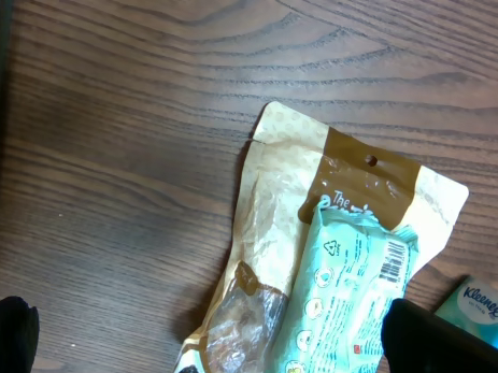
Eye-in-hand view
Input: In this photo, which edge of the teal packet at pixel (358, 256) faces toward the small Kleenex pack at pixel (478, 310): left or right?
Output: right
Input: Which side of the teal packet at pixel (358, 256), right or left from the camera's view, can a gripper come in from sideways with no risk of bumping the small Kleenex pack at pixel (478, 310)?
Output: left
